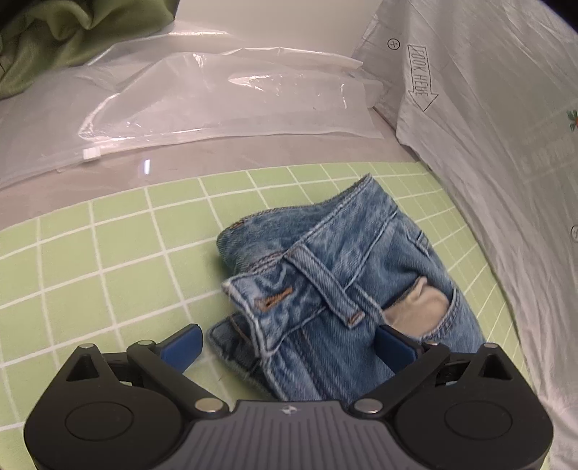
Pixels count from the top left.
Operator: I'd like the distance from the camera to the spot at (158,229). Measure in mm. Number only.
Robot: 176
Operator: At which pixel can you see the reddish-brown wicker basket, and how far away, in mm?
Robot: Not in the image
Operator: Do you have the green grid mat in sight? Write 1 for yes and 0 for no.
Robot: 1
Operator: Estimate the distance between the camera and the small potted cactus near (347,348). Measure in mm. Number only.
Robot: Not in frame
